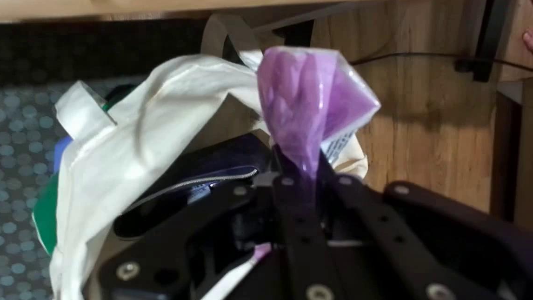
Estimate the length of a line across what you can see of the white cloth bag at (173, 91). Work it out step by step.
True size ≈ 26.3 cm
Edge pixels: (56, 216), (241, 20)
Size in the image = sqrt((241 - 56)^2 + (216 - 20)^2) = 270 px
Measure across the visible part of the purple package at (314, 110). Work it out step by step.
True size ≈ 4.5 cm
Edge pixels: (271, 135), (365, 82)
Size in the image = sqrt((365 - 271)^2 + (135 - 82)^2) = 108 px
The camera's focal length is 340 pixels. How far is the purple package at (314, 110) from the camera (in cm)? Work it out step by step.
Depth = focal length * true size / size in the image = 340 * 4.5 / 108 = 14.2 cm
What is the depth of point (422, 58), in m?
1.148
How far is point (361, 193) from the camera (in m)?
0.122
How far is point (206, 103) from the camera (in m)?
0.220
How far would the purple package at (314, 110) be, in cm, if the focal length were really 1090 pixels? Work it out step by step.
Depth = focal length * true size / size in the image = 1090 * 4.5 / 108 = 45.4 cm
